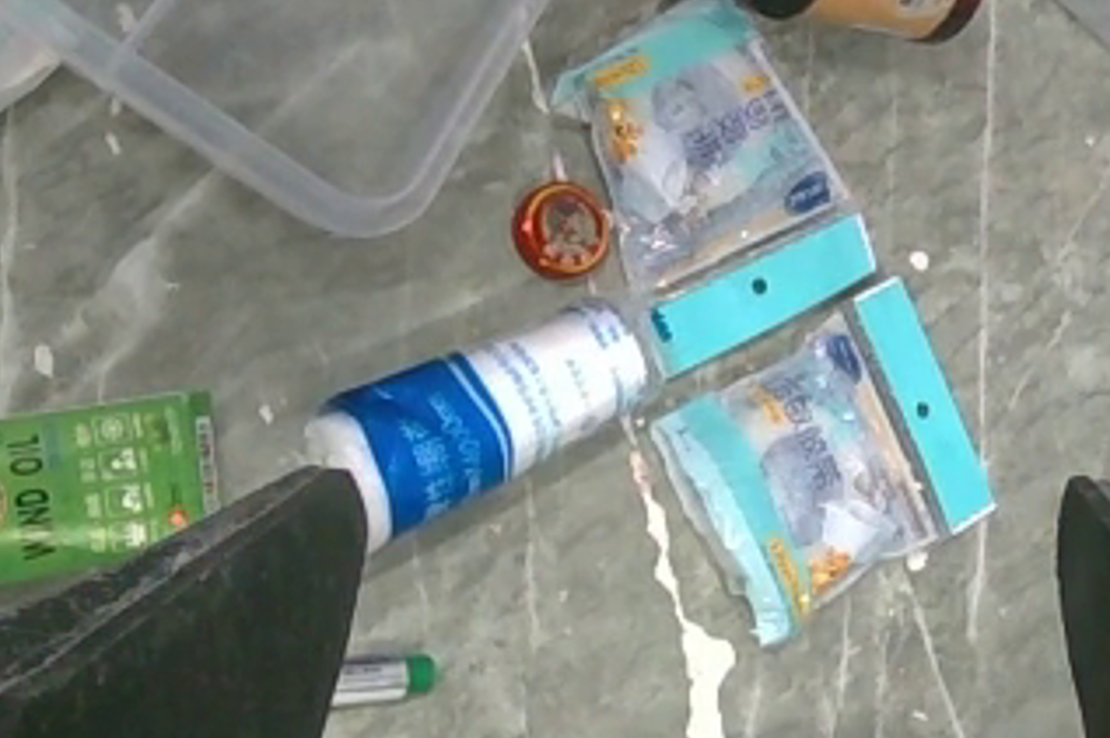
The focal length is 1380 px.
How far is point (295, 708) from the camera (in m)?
0.127
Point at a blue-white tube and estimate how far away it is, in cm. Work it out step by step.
Position in the image: (439, 431)
Endpoints: (452, 354), (515, 475)
Apparent size = sqrt((515 - 452)^2 + (475 - 354)^2) = 136 px
Real size ≈ 3.2 cm
Distance from the camera = focal length * real size / apparent size = 1380 * 3.2 / 136 = 32.5 cm
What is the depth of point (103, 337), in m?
0.305
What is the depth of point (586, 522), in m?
0.363
